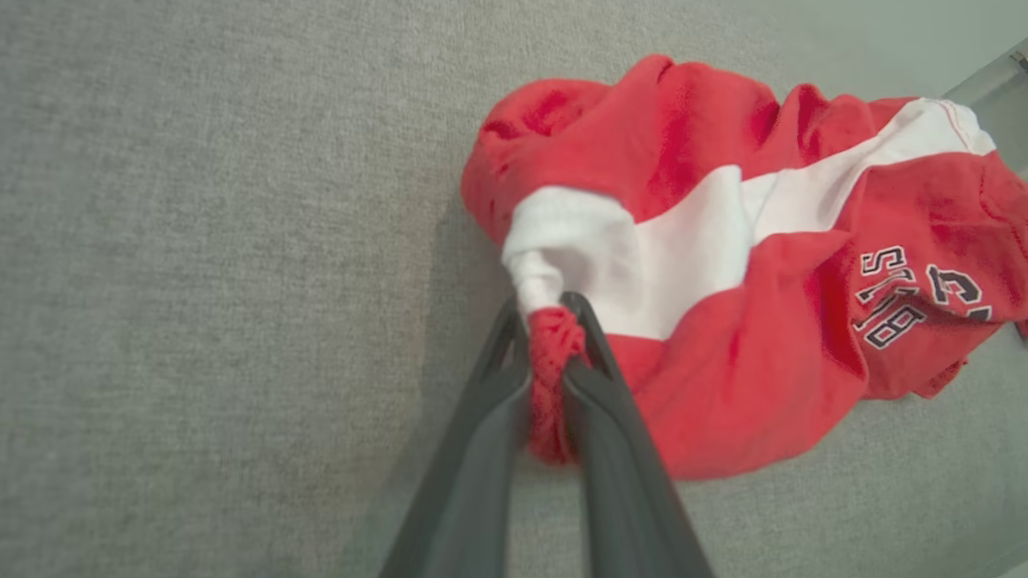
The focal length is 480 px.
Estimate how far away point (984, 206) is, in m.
0.188
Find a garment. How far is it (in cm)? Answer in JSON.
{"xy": [770, 269], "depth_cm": 14.9}
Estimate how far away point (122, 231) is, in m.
0.116
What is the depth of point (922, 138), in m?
0.197
